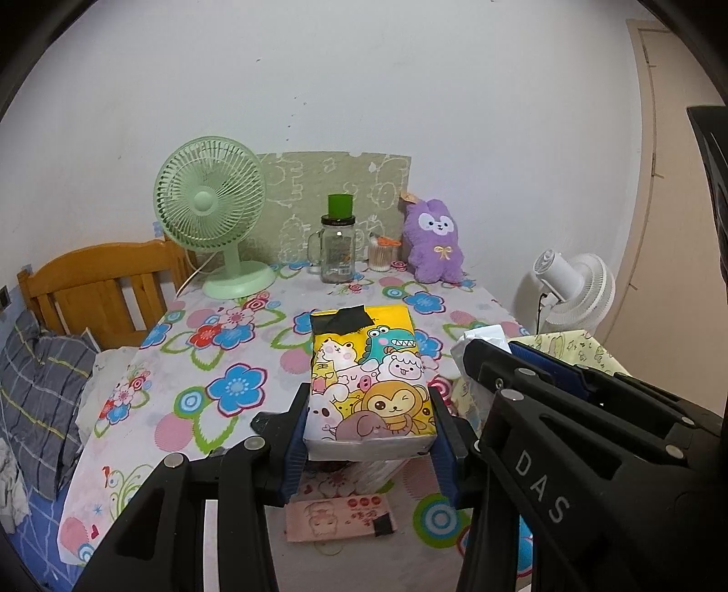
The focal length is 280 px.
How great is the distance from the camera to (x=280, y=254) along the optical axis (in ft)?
2.251

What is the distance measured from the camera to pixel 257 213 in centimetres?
44.7

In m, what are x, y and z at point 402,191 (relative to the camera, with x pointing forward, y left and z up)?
(0.652, -0.091, 0.320)

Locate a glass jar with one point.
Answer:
(338, 251)

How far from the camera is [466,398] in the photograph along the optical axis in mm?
281

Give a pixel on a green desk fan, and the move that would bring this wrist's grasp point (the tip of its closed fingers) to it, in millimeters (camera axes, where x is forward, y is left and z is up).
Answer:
(212, 213), offset (264, 259, 210)

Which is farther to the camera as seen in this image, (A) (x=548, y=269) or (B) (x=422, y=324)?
(A) (x=548, y=269)

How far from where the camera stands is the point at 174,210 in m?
0.375

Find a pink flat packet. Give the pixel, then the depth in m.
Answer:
(338, 517), 0.193 m

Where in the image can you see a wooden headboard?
(97, 282)

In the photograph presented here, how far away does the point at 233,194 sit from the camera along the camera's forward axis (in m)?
0.394

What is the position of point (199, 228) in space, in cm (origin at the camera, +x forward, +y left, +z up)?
(40.4, 28.8, 15.5)

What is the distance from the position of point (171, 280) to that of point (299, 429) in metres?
0.772

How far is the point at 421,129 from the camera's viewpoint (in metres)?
0.570

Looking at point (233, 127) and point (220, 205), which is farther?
point (233, 127)

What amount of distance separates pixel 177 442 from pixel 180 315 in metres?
0.300

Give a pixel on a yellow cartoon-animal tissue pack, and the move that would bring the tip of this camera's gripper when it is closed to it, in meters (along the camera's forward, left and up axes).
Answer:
[368,377], offset (-0.023, -0.001, 0.012)

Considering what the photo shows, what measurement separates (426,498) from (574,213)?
3.333ft

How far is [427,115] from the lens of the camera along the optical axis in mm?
551

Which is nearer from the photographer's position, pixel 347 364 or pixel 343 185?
pixel 347 364

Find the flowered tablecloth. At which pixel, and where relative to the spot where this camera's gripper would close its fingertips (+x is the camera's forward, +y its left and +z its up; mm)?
(236, 346), offset (267, 200, -9)

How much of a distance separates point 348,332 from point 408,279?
1.740 ft

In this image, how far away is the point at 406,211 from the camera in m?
0.658
